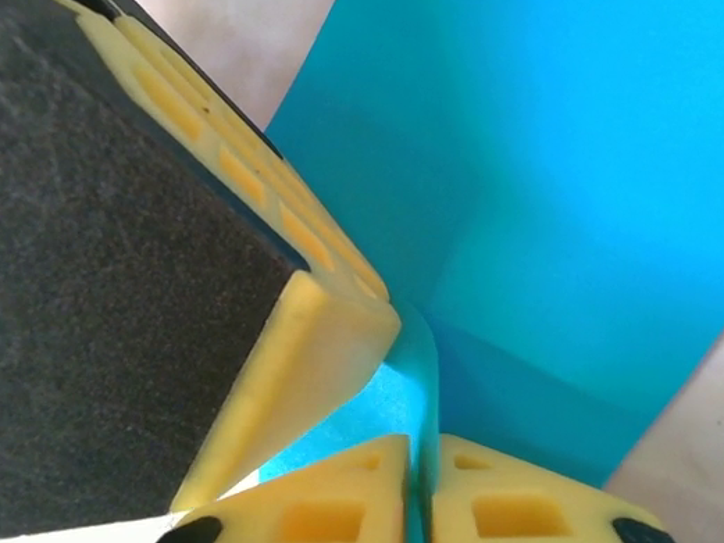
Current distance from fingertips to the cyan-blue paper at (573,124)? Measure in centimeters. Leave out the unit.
6.2
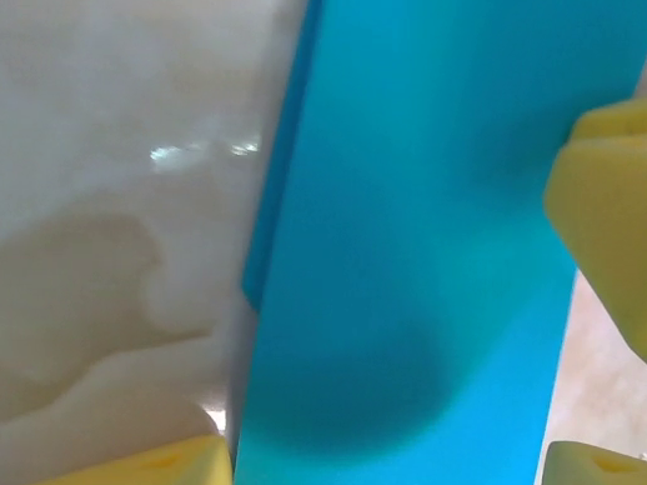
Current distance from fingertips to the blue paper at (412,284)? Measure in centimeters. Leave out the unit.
3.6
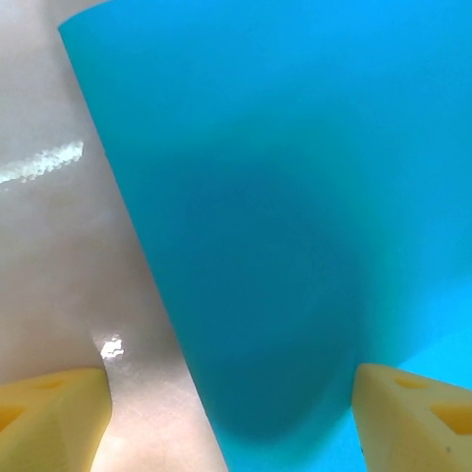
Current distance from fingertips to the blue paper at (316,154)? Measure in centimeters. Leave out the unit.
5.7
